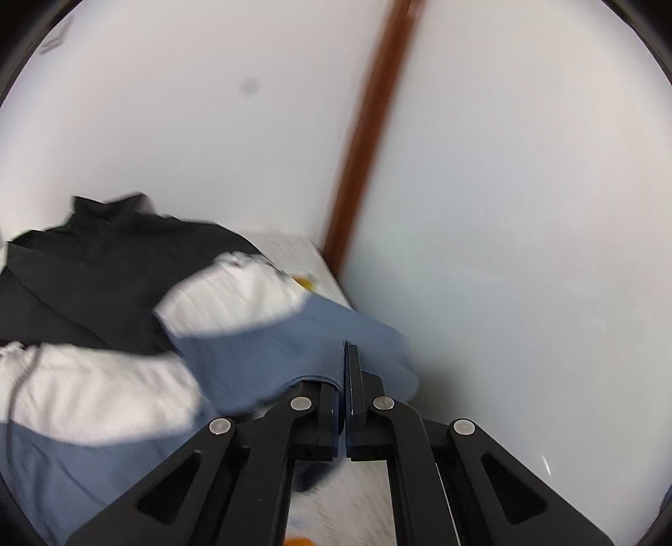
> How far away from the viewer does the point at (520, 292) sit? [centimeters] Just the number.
25.5
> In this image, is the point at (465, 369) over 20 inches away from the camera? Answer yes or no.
No
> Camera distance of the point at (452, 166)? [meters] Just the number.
0.334
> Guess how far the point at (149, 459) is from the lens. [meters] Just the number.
0.141
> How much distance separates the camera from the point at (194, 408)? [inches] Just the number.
8.0
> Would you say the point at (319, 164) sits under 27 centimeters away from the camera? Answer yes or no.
No
